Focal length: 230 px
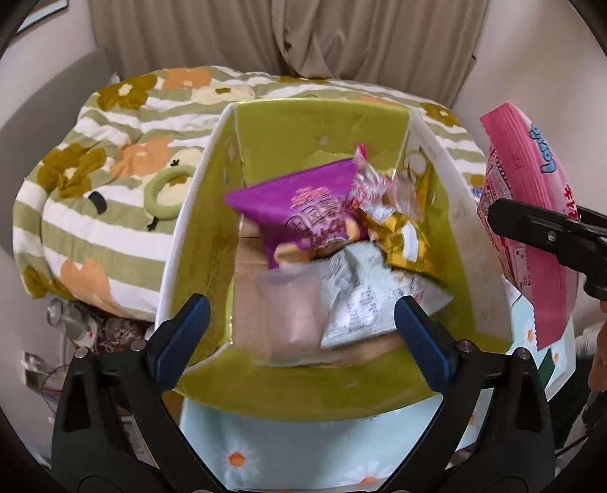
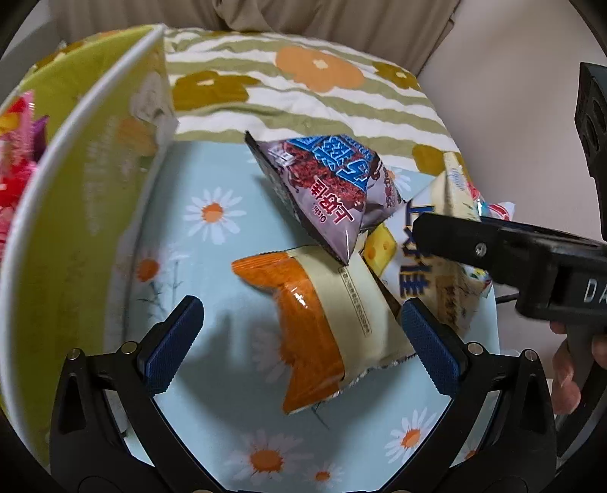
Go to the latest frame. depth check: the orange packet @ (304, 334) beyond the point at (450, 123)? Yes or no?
No.
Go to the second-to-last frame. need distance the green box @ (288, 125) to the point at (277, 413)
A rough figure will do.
Close to 0.30 m.
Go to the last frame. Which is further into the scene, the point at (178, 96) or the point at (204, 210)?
The point at (178, 96) is further.
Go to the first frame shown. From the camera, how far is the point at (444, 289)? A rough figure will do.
Approximately 0.21 m.
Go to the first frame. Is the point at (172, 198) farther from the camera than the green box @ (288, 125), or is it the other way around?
It's the point at (172, 198).
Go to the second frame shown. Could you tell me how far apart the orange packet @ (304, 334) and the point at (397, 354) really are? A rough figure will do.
Somewhere around 0.06 m.
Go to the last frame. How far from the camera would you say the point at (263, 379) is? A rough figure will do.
0.14 m, roughly.
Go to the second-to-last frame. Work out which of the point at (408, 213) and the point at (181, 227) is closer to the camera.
Closer: the point at (181, 227)
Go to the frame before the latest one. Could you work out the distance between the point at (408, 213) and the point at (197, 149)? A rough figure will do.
0.64 m or so.
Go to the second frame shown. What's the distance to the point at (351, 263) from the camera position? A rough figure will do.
The point at (351, 263) sits about 0.14 m away.
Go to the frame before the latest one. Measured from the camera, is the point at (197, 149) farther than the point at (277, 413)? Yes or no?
Yes.
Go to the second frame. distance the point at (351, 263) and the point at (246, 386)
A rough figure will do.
About 0.12 m apart.
